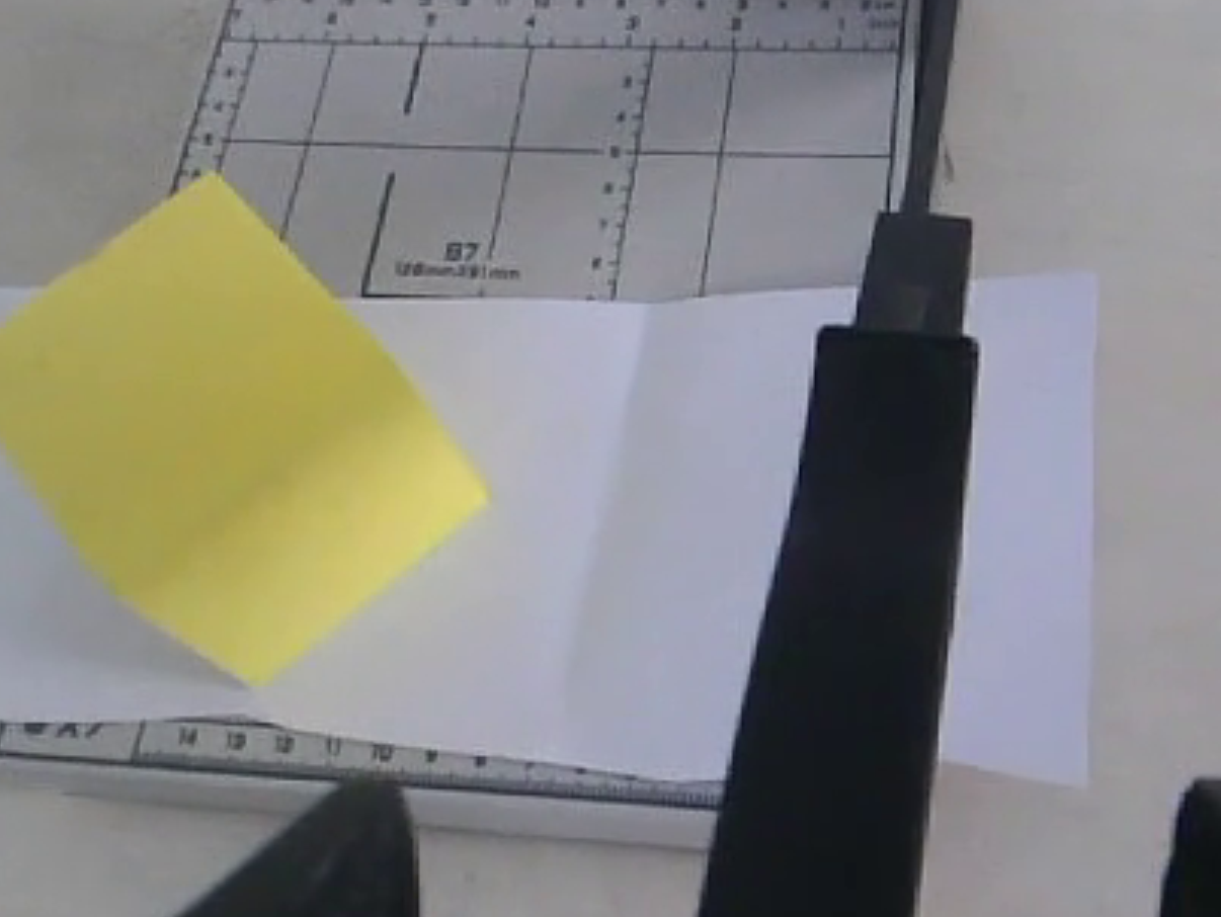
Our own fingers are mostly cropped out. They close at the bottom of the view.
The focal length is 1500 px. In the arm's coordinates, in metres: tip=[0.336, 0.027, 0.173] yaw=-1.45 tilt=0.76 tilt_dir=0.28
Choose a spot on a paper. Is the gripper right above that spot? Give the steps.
Paper: pixel (223, 441)
Spot straight below the gripper: (797, 895)
Error right in the picture: about -0.111 m
Error up in the picture: about 0.089 m
Picture right, in the arm's axes = (cos(yaw), sin(yaw)) = (cos(-1.45), sin(-1.45)) = (0.121, -0.993)
Picture up, in the arm's axes = (-sin(yaw), cos(yaw)) = (0.993, 0.121)
Move = error right * picture right + error up * picture up = -0.111 * (0.121, -0.993) + 0.089 * (0.993, 0.121) = (0.075, 0.121) m
New position = tip + move = (0.336, 0.027) + (0.075, 0.121) = (0.411, 0.148) m
Length of the move = sqrt(0.075^2 + 0.121^2) = 0.142 m
Lined up (within 0.02 m)? 0.142 >= 0.02, so no
